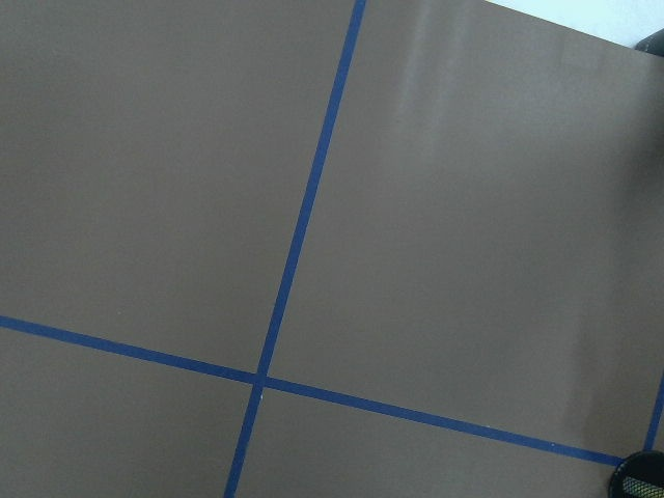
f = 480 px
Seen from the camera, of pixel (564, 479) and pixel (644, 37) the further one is pixel (644, 37).
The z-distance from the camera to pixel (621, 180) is 19 inches.
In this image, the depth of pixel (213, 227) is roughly 17 inches.
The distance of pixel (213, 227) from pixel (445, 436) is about 12 inches.
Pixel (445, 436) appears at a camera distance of 18 inches.
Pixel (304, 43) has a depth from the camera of 17 inches.
